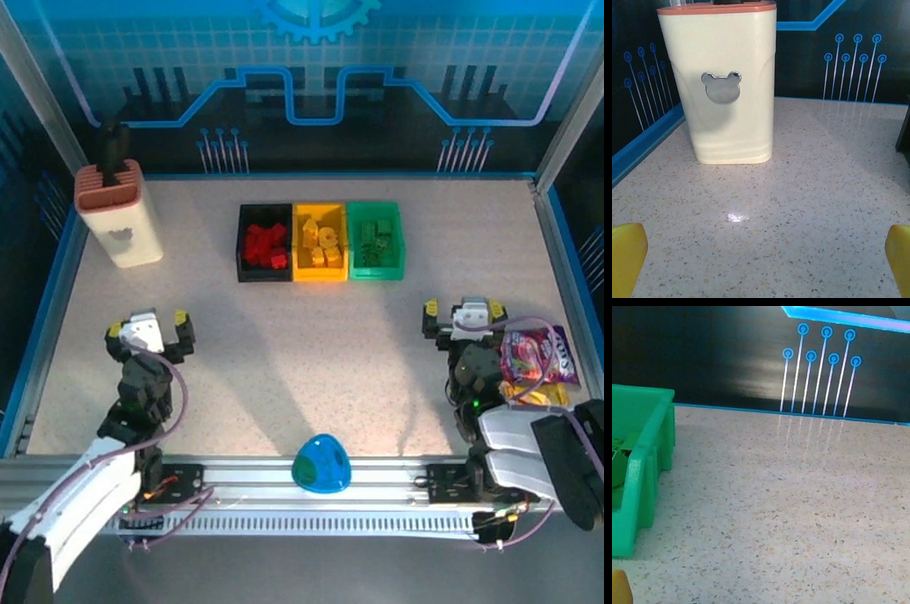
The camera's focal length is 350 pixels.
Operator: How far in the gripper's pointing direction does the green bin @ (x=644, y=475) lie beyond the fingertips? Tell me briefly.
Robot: 15.4 centimetres forward.
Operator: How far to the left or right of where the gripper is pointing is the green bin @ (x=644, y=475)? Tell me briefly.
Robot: 11.3 centimetres left, approximately.
